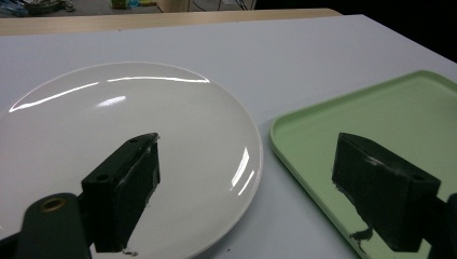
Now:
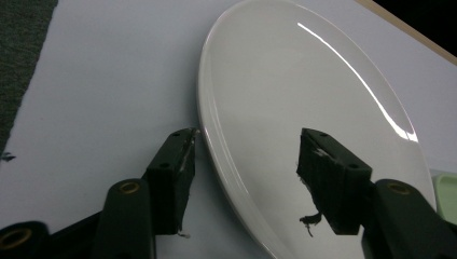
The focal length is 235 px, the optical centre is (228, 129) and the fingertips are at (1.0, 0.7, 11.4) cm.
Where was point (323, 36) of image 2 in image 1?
[141, 73]
